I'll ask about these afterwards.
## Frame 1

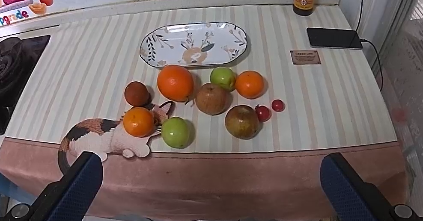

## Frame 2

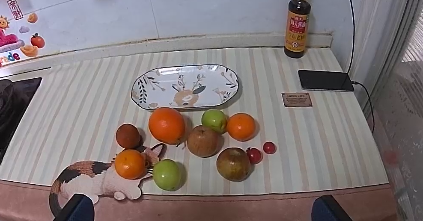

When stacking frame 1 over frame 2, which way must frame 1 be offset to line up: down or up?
down
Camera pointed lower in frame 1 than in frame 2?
yes
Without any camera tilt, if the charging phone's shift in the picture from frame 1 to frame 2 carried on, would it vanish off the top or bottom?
bottom
